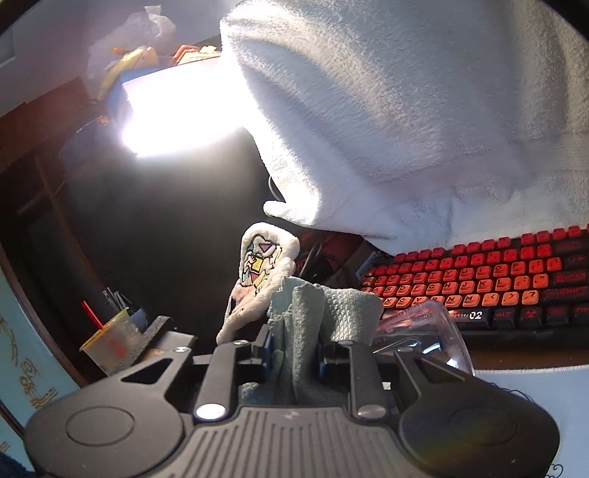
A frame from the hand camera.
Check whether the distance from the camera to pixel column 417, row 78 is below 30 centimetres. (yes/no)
yes

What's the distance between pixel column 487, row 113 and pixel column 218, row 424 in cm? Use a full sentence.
The vector from pixel column 487, row 113 to pixel column 218, row 424 has a length of 30.9 centimetres.

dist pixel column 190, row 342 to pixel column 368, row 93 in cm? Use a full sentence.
Between pixel column 190, row 342 and pixel column 368, row 93, the distance is 28.0 centimetres.

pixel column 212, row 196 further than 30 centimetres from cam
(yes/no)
yes

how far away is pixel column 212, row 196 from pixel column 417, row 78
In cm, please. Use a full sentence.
Pixel column 212, row 196 lies at a distance from pixel column 417, row 78 of about 34.9 centimetres.

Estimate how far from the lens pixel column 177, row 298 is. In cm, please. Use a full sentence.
In this image, the depth of pixel column 177, row 298 is roughly 39.0 centimetres.

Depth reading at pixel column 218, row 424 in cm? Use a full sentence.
In this image, the depth of pixel column 218, row 424 is roughly 5.2 centimetres.

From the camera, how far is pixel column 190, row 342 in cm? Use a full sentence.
Pixel column 190, row 342 sits 14.1 centimetres from the camera.

